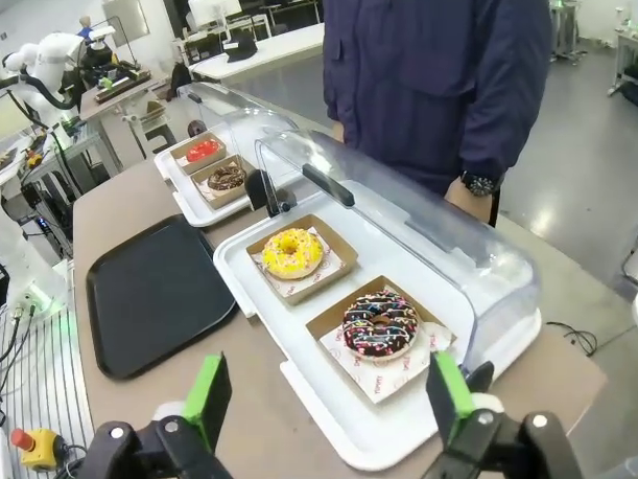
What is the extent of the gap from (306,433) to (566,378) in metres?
0.305

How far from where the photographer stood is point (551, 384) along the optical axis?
34.5cm

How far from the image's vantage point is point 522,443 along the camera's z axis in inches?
3.17

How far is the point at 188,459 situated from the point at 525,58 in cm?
53.2

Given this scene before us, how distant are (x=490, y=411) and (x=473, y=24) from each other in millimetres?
505

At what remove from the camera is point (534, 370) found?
0.364 metres

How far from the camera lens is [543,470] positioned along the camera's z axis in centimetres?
6.9

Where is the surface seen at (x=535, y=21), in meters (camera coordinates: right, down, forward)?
(0.281, -0.283, 0.380)

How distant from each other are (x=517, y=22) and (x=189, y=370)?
648 millimetres

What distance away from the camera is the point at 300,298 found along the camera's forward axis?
1.741 ft

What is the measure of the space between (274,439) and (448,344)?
231mm

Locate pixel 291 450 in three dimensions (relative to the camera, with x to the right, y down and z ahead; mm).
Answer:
(-30, 240, 389)

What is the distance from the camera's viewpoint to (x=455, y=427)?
9.6 centimetres

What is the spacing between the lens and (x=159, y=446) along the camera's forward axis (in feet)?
0.275

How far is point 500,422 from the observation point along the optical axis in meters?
0.088

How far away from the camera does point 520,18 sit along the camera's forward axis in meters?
0.381

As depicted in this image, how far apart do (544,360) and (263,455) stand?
1.125 feet

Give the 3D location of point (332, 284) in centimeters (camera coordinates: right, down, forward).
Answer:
(2.0, 6.5, 54.1)
